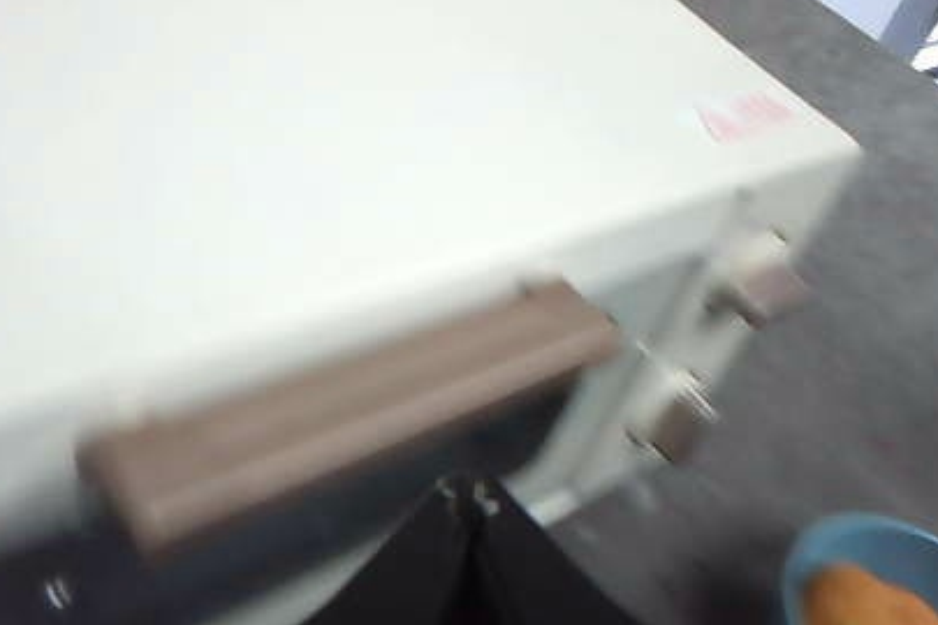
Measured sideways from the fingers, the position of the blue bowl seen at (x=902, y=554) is 7.4 inches right.
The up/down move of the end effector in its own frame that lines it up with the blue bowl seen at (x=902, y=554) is 7.7 inches down.
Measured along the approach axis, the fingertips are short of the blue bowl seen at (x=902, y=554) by 11.2 inches.
